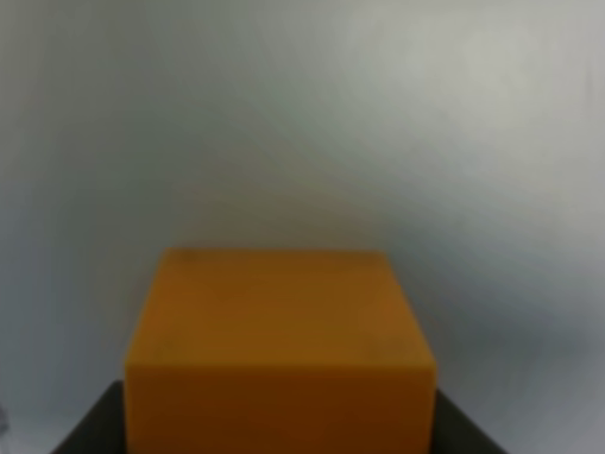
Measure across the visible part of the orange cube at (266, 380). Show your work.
Physical size: about 4.1 cm
Endpoints: (125, 380), (435, 380)
Apparent size = 435 - 125 = 310 px
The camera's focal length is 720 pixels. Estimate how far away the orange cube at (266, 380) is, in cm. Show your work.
Distance = focal length * physical size / apparent size = 720 * 4.1 / 310 = 9.5 cm
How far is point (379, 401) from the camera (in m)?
0.096
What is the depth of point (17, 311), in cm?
13.5
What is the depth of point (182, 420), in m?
0.096
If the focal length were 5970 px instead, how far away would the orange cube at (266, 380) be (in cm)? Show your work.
Distance = focal length * physical size / apparent size = 5970 * 4.1 / 310 = 79.0 cm
